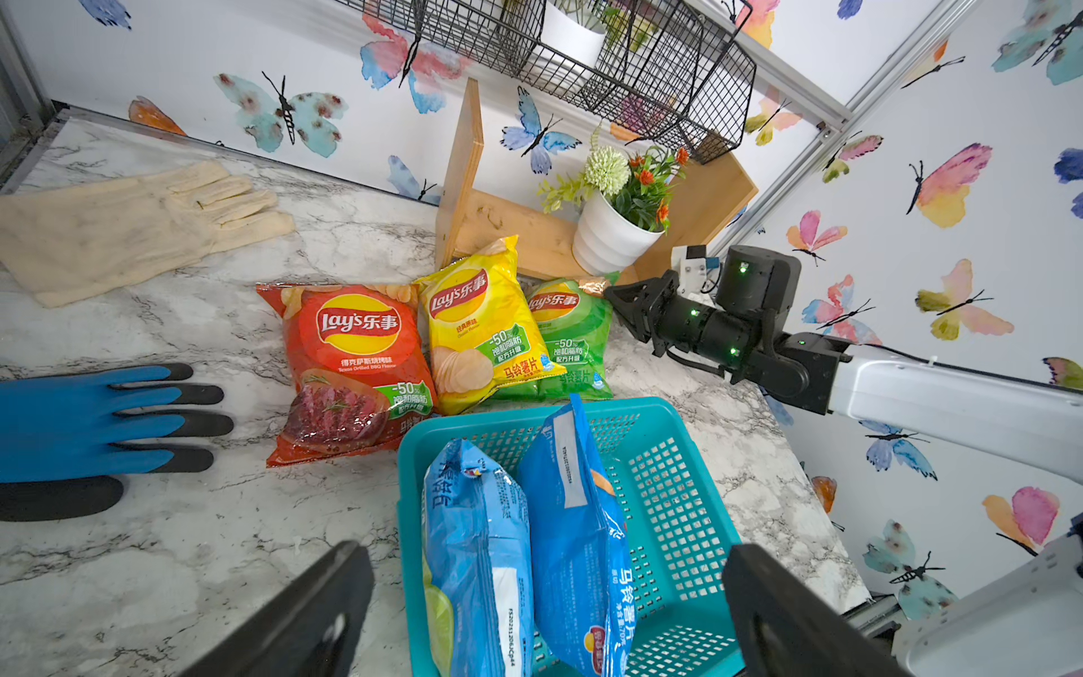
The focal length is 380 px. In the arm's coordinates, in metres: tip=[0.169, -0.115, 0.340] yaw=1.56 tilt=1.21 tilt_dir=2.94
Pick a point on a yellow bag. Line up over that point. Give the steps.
Yellow bag: pixel (491, 354)
Going straight down, the gripper lands at: (374, 646)
Error right in the image ~ 0.047 m
Error up in the image ~ 0.244 m
Image right, in the arm's axes = (cos(yaw), sin(yaw)) = (cos(1.56), sin(1.56)) = (0.011, 1.000)
Image up, in the arm's axes = (-sin(yaw), cos(yaw)) = (-1.000, 0.011)
Move = error right * image right + error up * image up = 0.047 * (0.011, 1.000) + 0.244 * (-1.000, 0.011) = (-0.243, 0.050) m
New position = tip + move = (0.169, -0.115) + (-0.243, 0.050) = (-0.074, -0.065) m
Distance to move = sqrt((-0.243)**2 + 0.050**2) = 0.248 m
Lined up before the move (within 0.02 m)? 0.248 >= 0.02, so no
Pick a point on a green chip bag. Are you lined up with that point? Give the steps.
Green chip bag: pixel (569, 308)
Going straight down, the gripper lands at: (374, 646)
Error right in the image ~ 0.140 m
Error up in the image ~ 0.331 m
Image right, in the arm's axes = (cos(yaw), sin(yaw)) = (cos(1.56), sin(1.56)) = (0.011, 1.000)
Image up, in the arm's axes = (-sin(yaw), cos(yaw)) = (-1.000, 0.011)
Move = error right * image right + error up * image up = 0.140 * (0.011, 1.000) + 0.331 * (-1.000, 0.011) = (-0.329, 0.144) m
New position = tip + move = (0.169, -0.115) + (-0.329, 0.144) = (-0.160, 0.029) m
Distance to move = sqrt((-0.329)**2 + 0.144**2) = 0.359 m
Lined up (within 0.02 m)? 0.359 >= 0.02, so no
